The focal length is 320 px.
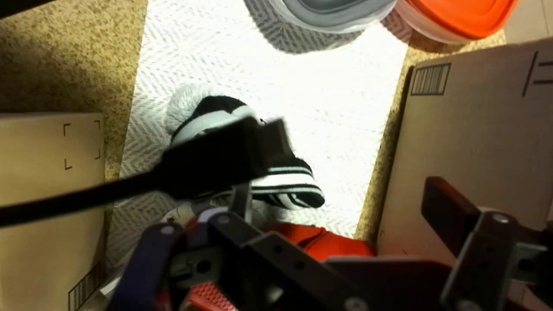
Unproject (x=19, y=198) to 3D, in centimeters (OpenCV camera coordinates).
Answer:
(-24.1, 3.9, 29.5)

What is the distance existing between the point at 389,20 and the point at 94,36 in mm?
401

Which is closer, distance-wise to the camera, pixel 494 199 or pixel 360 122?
pixel 494 199

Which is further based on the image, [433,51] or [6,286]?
[433,51]

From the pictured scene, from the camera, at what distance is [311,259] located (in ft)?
0.29

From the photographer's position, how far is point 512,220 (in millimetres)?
116

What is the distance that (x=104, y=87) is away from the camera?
0.43 metres

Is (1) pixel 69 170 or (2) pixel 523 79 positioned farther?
(1) pixel 69 170

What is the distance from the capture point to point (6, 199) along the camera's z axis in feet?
0.92

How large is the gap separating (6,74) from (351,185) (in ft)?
1.64

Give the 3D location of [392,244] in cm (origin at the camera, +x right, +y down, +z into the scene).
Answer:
(16.0, 12.4, 44.3)

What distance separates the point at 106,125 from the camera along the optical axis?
0.44 metres

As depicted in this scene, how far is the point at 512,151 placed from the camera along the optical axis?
0.27 m

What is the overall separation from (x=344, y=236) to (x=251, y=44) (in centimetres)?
31.9

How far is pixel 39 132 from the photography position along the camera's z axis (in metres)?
0.31

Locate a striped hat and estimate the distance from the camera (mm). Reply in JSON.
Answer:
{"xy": [285, 181], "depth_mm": 422}

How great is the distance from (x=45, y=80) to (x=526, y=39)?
0.67 m

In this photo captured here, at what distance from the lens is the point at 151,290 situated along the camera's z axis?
0.268ft
